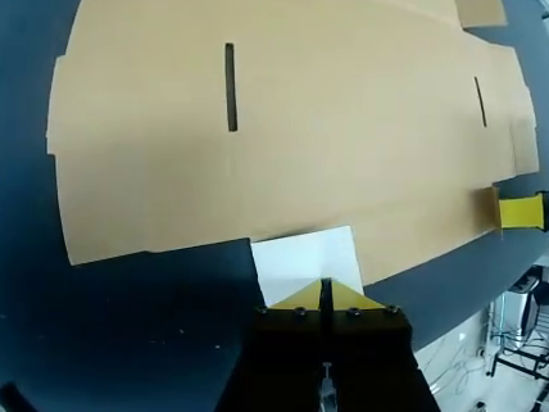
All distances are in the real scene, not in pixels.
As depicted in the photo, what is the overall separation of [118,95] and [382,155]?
0.138 meters

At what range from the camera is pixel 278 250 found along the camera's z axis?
0.120 meters

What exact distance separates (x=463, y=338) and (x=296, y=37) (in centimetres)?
176.5

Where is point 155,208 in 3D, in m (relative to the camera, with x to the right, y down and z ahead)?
(-0.052, 0.002, 0.109)

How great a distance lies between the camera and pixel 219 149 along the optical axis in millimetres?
115

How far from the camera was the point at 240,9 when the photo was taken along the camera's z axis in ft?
0.374

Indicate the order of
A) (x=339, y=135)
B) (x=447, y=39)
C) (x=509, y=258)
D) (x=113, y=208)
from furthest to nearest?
(x=509, y=258) > (x=447, y=39) > (x=339, y=135) > (x=113, y=208)

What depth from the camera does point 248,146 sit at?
0.118 metres

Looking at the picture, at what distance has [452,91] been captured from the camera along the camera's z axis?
0.497ft

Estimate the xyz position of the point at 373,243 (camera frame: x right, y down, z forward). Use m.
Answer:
(0.052, 0.020, 0.135)

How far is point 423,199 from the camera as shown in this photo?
14.4 cm

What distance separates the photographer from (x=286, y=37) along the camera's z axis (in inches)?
4.76

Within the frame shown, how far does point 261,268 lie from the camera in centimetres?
11.8

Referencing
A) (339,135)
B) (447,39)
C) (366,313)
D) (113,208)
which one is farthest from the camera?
(447,39)

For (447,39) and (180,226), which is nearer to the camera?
(180,226)

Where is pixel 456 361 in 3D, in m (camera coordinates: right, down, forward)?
(1.048, 1.002, 1.186)

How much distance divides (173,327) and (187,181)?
0.067 metres

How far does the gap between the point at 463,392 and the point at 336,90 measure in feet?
7.309

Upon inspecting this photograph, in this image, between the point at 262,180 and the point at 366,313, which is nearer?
the point at 366,313

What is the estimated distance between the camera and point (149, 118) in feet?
0.351

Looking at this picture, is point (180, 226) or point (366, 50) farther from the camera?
point (366, 50)

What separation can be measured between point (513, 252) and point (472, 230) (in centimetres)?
8.6

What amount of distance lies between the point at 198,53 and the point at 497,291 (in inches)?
11.18
